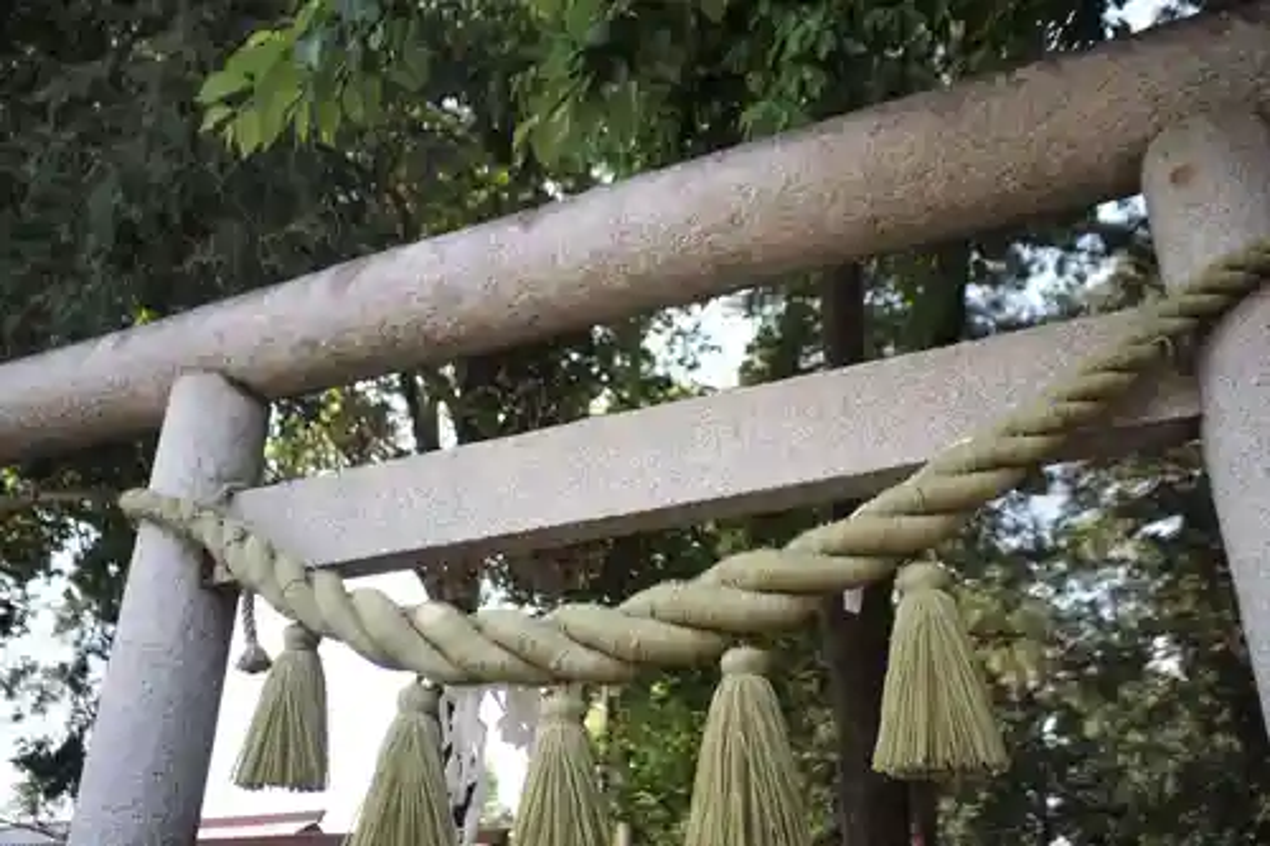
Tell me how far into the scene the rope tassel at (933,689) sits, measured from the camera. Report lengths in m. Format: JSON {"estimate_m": 3.260}
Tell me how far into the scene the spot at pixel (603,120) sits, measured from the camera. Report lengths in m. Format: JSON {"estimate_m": 4.339}
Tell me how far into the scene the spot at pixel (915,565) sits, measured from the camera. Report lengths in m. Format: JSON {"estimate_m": 3.368}
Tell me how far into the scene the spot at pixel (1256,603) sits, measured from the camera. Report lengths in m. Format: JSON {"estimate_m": 3.352}
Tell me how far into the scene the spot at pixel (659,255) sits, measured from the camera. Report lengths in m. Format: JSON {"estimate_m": 3.921}
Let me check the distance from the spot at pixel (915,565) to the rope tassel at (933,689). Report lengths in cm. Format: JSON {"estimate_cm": 24.1}
